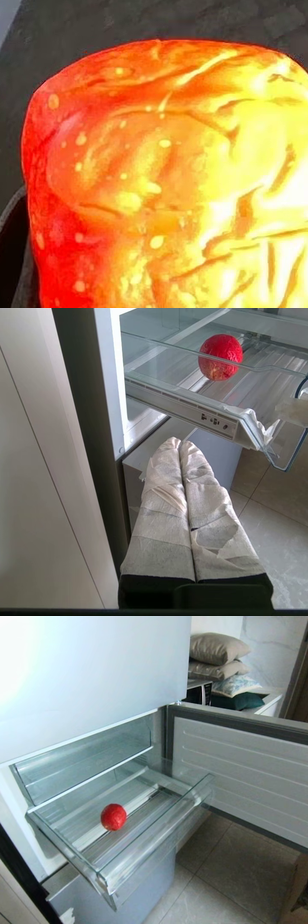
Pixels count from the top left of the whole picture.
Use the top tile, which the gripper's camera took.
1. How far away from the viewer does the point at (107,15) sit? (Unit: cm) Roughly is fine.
22 cm
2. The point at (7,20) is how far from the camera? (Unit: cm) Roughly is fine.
23 cm
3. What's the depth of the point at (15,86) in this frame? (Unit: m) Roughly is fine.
0.21 m
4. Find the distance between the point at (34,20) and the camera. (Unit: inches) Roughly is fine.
9 in
